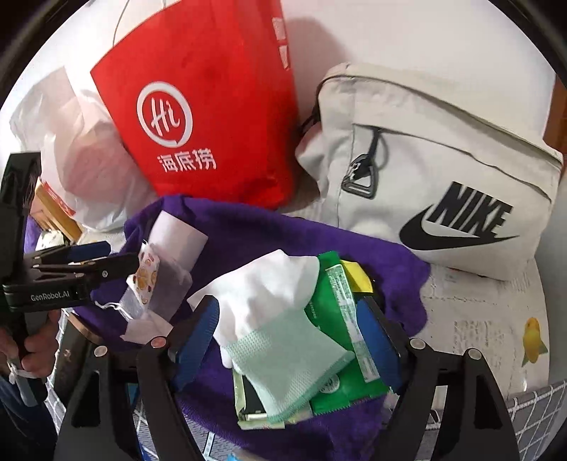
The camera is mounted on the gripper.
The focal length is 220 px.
What depth does the camera see point (365,88) at? Report lengths in mm. A rough figure will do. Around 147 mm
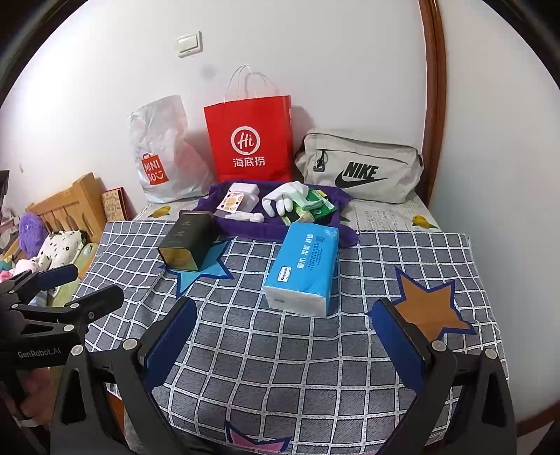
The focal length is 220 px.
What depth does the camera see point (456,305) at? Report lengths in mm. A rough figure will do. Around 268 mm
